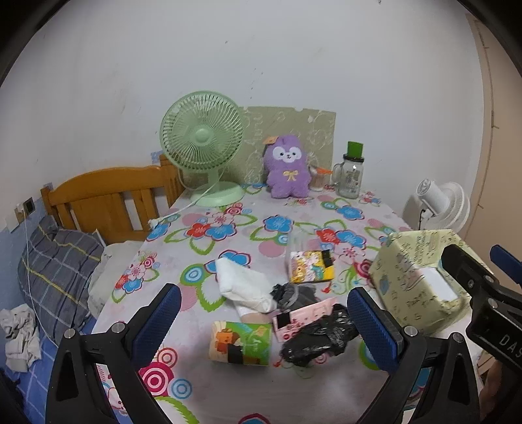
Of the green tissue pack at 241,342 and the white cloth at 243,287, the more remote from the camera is the white cloth.
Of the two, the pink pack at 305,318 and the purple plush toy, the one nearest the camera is the pink pack.
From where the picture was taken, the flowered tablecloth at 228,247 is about 41cm away.
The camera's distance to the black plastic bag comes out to 20cm.
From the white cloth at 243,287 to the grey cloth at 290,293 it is 6cm.
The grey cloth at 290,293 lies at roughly 26cm from the camera.
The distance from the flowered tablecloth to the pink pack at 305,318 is 23cm.
